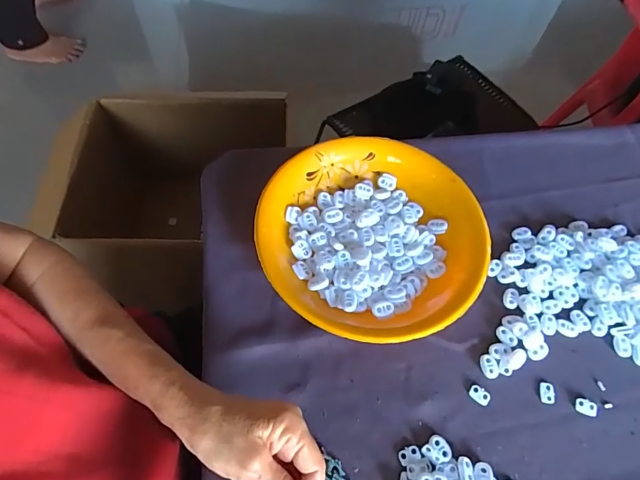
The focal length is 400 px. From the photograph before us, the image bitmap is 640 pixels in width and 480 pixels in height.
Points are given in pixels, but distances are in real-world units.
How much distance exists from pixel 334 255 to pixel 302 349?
10.1 cm

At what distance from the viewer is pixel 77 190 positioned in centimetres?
116.2

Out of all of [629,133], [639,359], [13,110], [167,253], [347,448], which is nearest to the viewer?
[347,448]

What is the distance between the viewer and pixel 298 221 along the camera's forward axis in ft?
1.467

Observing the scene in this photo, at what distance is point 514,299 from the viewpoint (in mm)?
432

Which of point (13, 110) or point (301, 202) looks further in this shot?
point (13, 110)

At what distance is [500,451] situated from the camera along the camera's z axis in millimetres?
363

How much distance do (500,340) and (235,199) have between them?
1.084 ft

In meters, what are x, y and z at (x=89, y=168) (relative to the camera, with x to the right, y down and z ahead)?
(-0.653, -0.203, 1.135)

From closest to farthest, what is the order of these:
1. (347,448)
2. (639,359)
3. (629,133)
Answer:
(347,448) → (639,359) → (629,133)

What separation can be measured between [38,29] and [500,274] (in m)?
1.695

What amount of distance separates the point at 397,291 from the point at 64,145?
1.678 meters

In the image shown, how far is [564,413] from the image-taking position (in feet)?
1.258

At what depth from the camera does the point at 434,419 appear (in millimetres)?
371

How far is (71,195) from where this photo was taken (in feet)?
3.829

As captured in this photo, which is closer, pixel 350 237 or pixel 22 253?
pixel 22 253

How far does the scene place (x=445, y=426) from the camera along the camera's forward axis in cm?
36.8

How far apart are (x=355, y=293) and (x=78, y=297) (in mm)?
242

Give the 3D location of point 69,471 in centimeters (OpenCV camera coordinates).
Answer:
(-16.2, 15.0, 25.9)

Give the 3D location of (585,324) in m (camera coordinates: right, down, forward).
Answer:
(0.281, 0.089, 0.426)

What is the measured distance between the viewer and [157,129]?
917mm

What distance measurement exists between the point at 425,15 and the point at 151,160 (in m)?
2.071

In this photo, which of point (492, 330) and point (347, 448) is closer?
point (347, 448)
